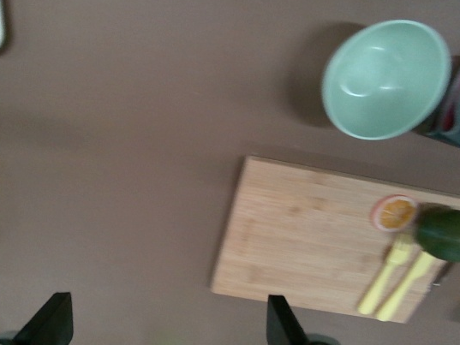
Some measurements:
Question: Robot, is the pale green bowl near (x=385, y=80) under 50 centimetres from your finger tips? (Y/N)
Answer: Y

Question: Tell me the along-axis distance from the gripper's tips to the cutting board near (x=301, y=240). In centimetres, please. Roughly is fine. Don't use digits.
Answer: Thirty-one centimetres

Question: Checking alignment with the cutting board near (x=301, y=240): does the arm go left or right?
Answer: Right

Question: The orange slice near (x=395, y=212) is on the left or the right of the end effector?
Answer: Right

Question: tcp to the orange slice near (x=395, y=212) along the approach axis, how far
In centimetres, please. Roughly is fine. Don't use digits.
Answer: Twenty-eight centimetres

